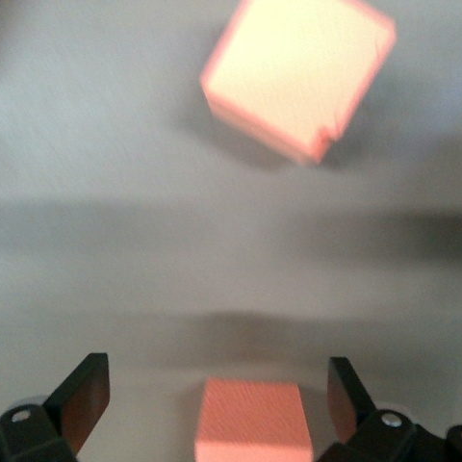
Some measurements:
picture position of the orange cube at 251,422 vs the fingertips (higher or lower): lower
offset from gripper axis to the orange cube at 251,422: right by 1.5 cm, down by 4.8 cm
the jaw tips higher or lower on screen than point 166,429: higher
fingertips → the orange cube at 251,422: 6.6 cm
